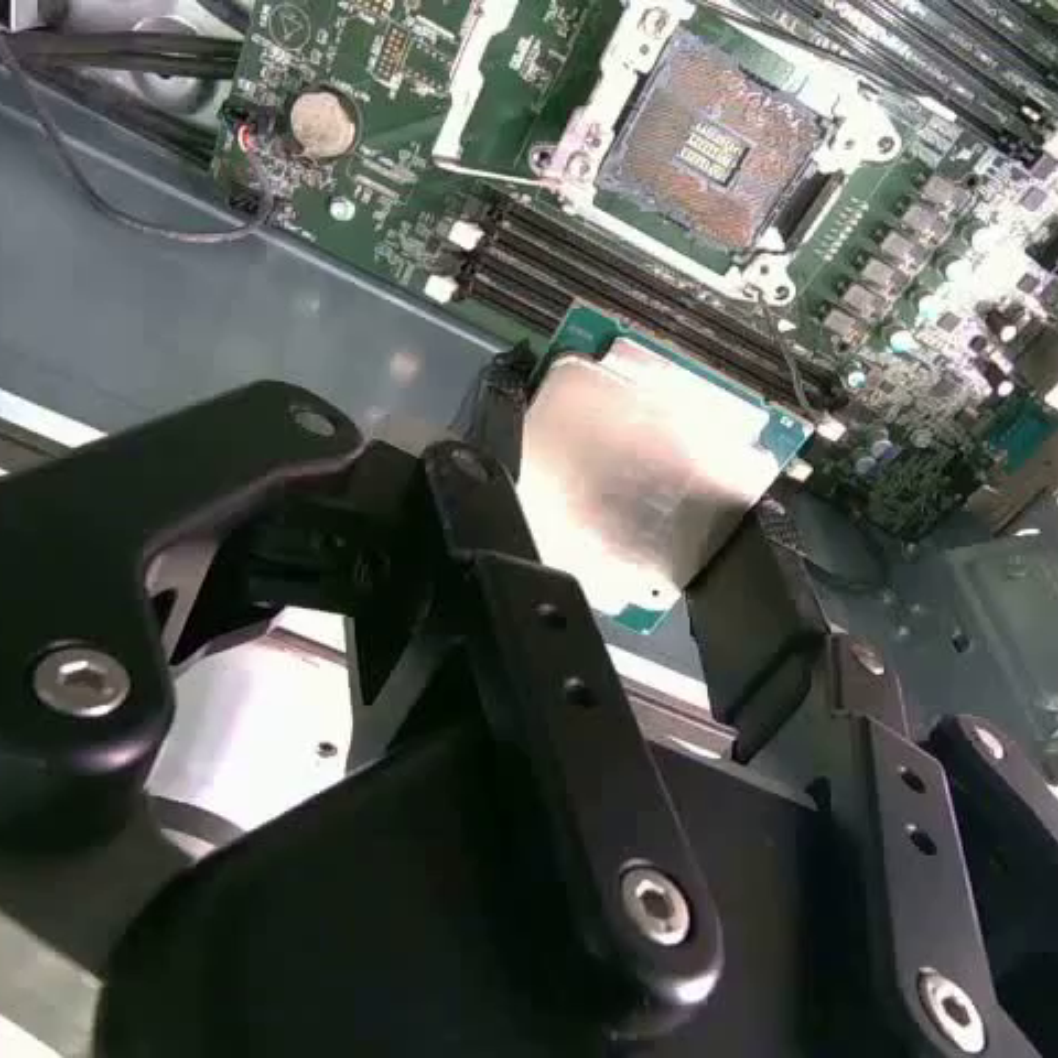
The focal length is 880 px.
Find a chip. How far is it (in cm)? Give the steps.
Pixel: (710, 153)
Endpoints: (635, 106), (800, 189)
Span in the image = √((800 - 635)² + (189 - 106)²) = 185 px
Physical span ≈ 6.0 cm
Depth = focal length · physical span / span in the image = 880 · 6.0 / 185 = 28.5 cm
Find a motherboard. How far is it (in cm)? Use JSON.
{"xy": [926, 221], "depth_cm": 28.3}
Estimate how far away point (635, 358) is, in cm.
14.0
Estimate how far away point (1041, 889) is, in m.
0.094
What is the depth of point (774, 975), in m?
0.073
